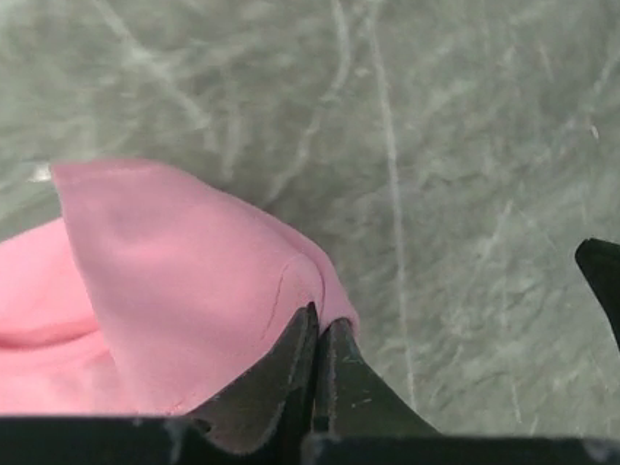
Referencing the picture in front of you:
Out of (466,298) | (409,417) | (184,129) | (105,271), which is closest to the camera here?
(409,417)

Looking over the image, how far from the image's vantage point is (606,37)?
40.2 cm

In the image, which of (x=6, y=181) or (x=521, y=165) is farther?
(x=521, y=165)

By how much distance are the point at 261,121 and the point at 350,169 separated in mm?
64

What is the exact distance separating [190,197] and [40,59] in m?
0.12

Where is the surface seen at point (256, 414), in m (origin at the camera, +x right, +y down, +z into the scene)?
(-0.008, 0.026, 0.081)

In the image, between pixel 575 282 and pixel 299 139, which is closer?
pixel 299 139

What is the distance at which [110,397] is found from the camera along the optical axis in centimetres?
34.1

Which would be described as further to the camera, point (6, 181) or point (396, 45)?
point (396, 45)

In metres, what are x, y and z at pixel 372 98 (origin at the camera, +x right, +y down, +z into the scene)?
(0.041, -0.087, 0.373)

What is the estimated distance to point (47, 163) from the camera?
340mm

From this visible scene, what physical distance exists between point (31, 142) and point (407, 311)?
0.824 feet

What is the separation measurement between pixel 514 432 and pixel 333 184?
0.22 metres

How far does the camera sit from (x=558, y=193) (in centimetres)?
39.6

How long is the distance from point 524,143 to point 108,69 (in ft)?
0.90

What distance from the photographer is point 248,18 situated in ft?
1.18

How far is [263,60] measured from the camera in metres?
0.36

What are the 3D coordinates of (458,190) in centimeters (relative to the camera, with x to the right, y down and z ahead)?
(10.1, -2.9, 38.3)

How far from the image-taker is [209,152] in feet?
1.17

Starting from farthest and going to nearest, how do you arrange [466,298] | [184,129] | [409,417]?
1. [466,298]
2. [184,129]
3. [409,417]

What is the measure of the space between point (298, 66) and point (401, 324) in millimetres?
180

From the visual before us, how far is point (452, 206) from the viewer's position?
0.38 meters

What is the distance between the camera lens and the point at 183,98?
1.159 feet
